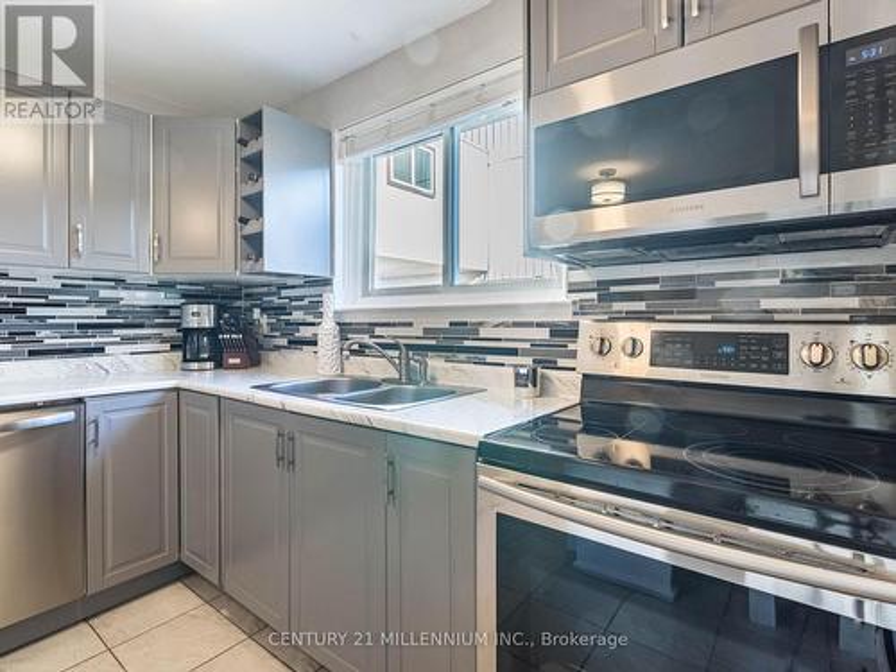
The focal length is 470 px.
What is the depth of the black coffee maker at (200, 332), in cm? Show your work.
Opposite edges: (198, 303), (201, 370)
True size ≈ 35.8 cm
Size in the image = √((201 − 198)² + (370 − 303)²) = 67 px
Depth = focal length × true size ÷ size in the image = 470 × 35.8 ÷ 67 = 251.1 cm
